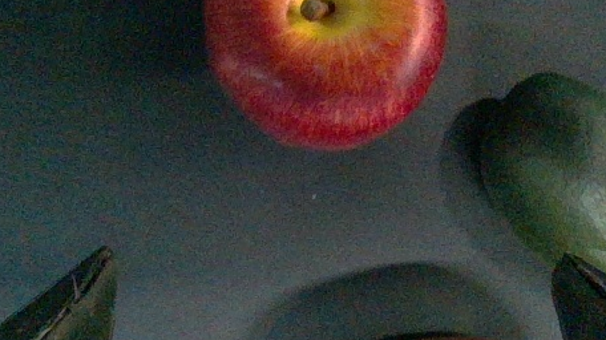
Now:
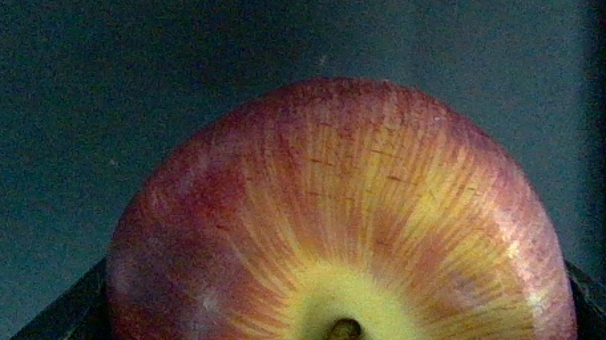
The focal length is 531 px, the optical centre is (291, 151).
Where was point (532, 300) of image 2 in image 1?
moved
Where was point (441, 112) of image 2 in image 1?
moved
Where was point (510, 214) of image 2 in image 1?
moved
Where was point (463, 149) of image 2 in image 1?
moved
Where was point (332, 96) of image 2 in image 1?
moved
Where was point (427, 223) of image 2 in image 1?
moved
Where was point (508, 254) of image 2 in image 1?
moved
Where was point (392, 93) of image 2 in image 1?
moved
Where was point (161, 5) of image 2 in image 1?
out of view
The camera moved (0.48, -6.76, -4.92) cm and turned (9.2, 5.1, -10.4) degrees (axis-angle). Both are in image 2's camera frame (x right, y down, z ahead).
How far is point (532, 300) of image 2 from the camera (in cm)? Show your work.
In image 1: it moved, so can't triangulate
Estimated depth ≈ 6.9 cm
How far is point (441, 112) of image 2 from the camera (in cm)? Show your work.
In image 1: it moved, so can't triangulate
Estimated depth ≈ 7.4 cm
